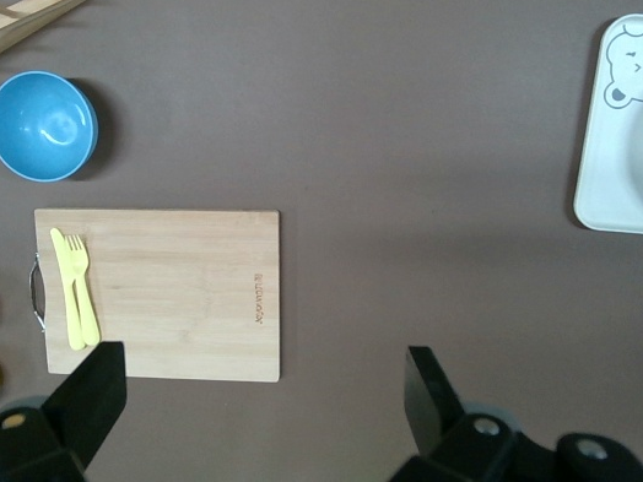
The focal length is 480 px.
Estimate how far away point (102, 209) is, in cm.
63.8
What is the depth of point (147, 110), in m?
0.622
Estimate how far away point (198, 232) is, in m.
0.631
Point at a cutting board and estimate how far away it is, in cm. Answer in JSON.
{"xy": [182, 280], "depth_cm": 64.1}
